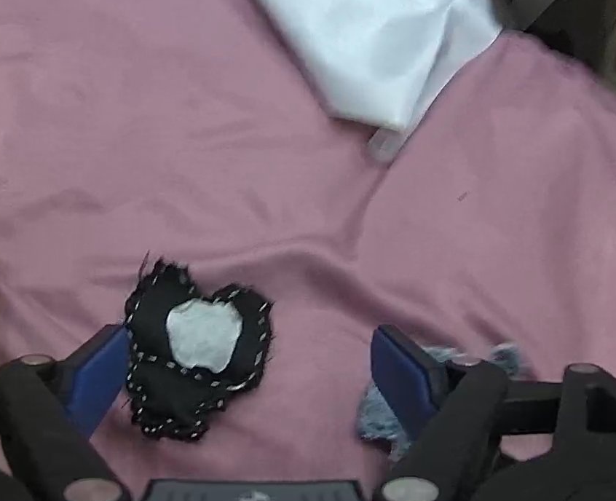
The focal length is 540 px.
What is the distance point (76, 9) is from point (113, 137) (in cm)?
11.3

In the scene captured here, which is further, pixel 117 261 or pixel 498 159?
pixel 498 159

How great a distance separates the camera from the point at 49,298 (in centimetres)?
19.2

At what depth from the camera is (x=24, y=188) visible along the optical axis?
8.49 inches

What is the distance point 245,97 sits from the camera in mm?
273

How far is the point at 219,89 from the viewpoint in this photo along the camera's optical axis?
27.2 centimetres

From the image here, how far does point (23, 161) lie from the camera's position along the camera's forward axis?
0.222 m

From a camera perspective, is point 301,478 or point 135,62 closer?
point 301,478

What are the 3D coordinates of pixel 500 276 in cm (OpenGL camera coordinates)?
(9.1, -1.3, -24.6)

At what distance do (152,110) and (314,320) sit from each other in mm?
132

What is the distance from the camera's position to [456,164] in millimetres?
276

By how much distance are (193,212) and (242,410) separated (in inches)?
3.47

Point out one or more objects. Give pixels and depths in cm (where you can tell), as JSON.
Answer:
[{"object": "pink bedsheet", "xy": [127, 127], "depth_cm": 24.6}, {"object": "denim toy", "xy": [506, 360]}]

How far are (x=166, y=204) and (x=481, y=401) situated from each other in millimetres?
172

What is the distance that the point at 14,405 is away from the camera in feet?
0.252

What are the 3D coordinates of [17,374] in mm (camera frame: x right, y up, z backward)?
(-53, -24, -88)

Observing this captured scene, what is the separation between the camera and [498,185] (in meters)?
0.278

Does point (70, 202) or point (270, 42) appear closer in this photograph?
point (70, 202)
